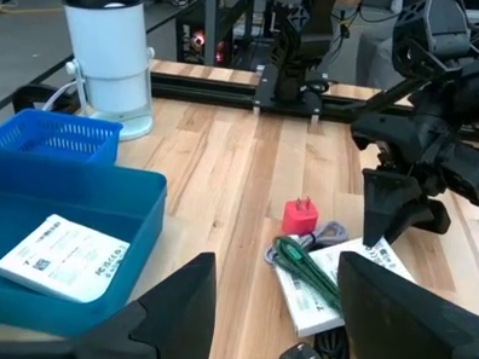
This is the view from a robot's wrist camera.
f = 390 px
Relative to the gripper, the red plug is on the right.
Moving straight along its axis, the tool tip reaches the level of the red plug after 324 millimetres.
